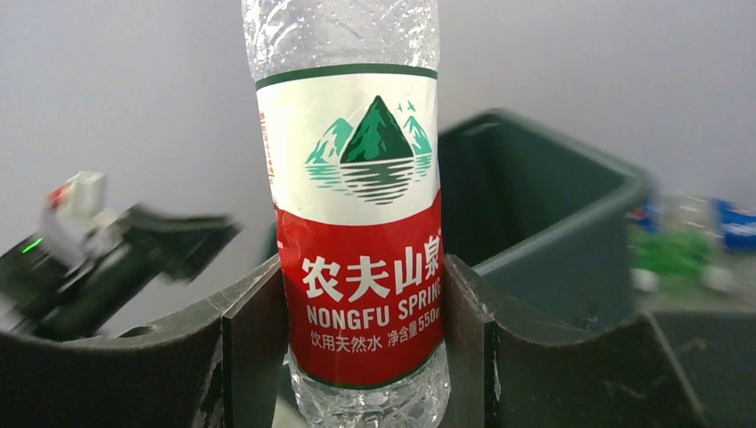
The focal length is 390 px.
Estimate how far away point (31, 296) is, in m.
0.40
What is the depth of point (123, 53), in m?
0.74
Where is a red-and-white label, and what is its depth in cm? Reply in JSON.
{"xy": [350, 122], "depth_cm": 10.0}
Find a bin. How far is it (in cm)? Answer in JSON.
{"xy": [542, 193], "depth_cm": 41.5}
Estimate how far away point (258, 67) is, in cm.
10.6
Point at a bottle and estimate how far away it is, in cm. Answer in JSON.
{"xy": [342, 55], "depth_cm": 9.8}
